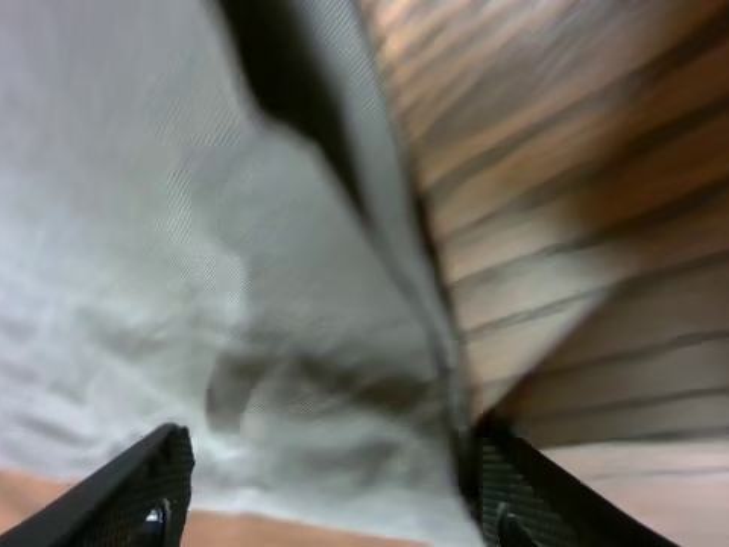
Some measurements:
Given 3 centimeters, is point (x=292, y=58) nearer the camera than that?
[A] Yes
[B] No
B

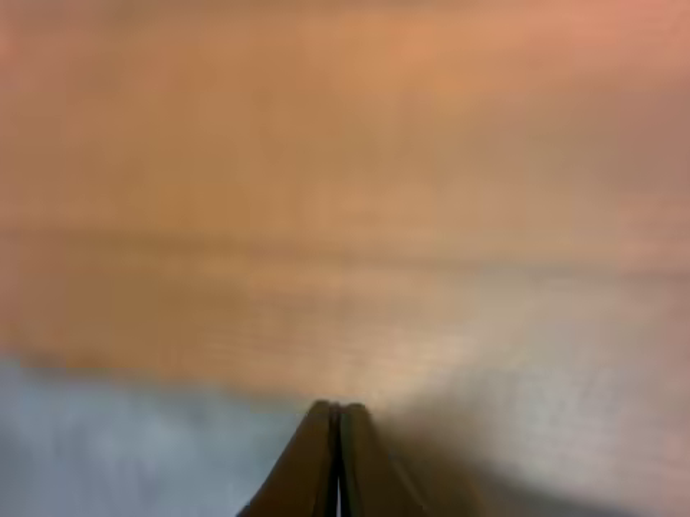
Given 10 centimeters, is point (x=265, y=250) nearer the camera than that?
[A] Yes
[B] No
B

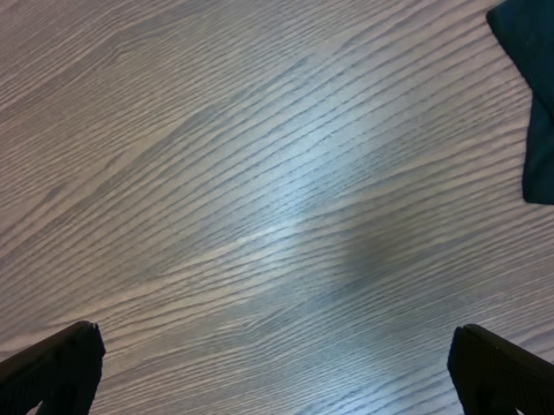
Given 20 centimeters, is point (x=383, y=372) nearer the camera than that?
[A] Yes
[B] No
B

